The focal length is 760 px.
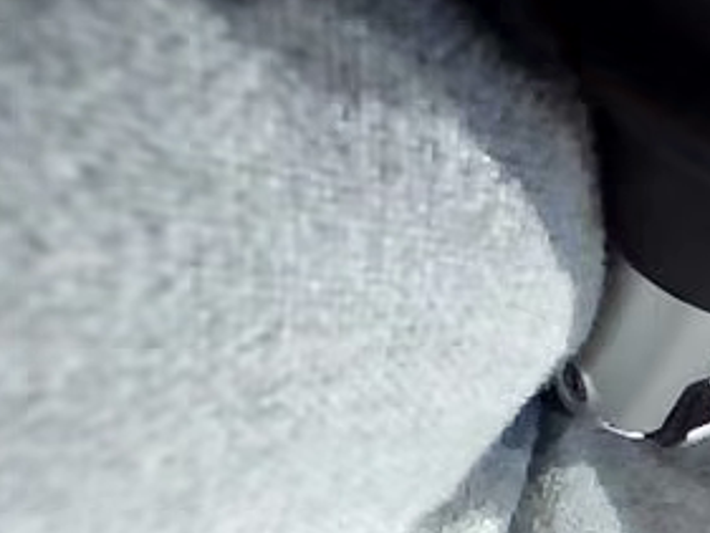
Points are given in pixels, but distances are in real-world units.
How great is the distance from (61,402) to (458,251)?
3.1cm

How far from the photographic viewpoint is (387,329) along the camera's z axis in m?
0.068

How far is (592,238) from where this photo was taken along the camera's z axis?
0.068 m

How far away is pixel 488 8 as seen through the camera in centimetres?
6.4

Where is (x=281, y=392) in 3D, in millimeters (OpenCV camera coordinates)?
(-5, 10, 66)

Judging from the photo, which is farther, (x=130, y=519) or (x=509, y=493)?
(x=509, y=493)

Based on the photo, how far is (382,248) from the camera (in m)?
0.065

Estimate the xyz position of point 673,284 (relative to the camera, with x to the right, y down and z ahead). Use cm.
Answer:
(2.9, 0.2, 6.8)

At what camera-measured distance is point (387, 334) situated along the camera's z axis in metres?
0.068

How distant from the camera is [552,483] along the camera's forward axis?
96mm

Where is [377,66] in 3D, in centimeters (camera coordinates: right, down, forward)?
(0.2, -1.6, 6.1)

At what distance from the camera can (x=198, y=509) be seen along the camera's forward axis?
0.221 ft

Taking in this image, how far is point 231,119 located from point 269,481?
0.031 meters

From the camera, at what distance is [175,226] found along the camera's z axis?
0.058 meters

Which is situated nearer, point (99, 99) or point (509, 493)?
point (99, 99)

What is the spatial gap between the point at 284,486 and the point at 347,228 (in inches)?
0.93

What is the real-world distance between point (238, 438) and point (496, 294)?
0.078 ft

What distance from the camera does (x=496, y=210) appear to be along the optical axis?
66 mm

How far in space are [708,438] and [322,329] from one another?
61 mm
